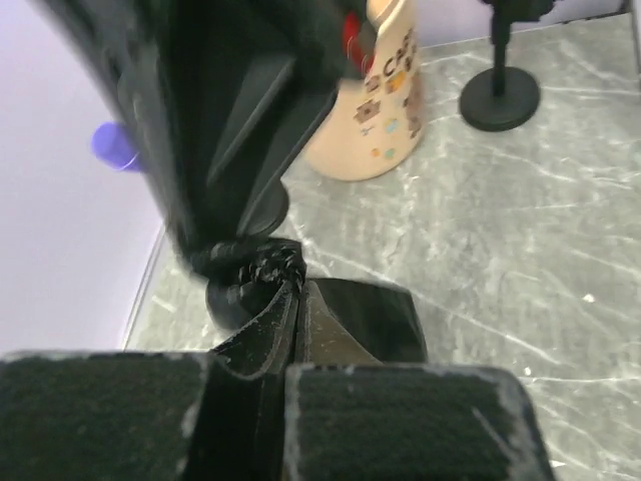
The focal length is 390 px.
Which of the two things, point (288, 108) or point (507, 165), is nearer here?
point (288, 108)

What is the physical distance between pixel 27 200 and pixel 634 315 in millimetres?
746

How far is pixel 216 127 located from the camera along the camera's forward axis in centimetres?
11.4

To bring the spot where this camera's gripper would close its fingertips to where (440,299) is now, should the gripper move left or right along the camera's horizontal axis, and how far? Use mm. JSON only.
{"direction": "right", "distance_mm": 158}

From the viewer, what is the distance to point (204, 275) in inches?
5.29

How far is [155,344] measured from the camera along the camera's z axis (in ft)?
2.06

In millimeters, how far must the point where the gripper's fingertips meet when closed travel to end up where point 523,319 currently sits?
390

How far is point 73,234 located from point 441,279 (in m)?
0.54

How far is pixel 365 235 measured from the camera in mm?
566

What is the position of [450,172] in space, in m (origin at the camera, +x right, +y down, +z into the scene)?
(0.186, -0.099, 0.555)

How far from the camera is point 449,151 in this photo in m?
0.57

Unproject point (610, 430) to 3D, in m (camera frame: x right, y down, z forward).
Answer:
(0.286, 0.184, 0.381)

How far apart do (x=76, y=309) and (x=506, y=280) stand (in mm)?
613

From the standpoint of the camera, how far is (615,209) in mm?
457

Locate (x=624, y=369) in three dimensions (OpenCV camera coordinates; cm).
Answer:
(31.2, 12.9, 39.6)

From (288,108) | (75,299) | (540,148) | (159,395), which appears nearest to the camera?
(159,395)

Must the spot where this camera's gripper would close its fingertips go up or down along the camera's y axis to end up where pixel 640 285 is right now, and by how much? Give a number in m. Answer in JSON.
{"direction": "down", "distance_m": 0.028}

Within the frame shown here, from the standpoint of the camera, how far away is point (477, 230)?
0.51 metres

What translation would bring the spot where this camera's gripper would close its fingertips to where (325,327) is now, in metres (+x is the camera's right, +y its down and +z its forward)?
(0.007, 0.003, -0.052)

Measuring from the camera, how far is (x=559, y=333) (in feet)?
1.41

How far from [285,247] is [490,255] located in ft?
1.36

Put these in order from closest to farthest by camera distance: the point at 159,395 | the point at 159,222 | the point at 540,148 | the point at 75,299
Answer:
the point at 159,395 < the point at 540,148 < the point at 75,299 < the point at 159,222

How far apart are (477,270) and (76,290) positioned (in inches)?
22.79

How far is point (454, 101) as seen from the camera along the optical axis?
60.1 cm

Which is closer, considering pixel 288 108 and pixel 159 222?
pixel 288 108

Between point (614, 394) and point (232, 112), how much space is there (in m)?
0.47

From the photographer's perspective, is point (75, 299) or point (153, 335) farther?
point (153, 335)
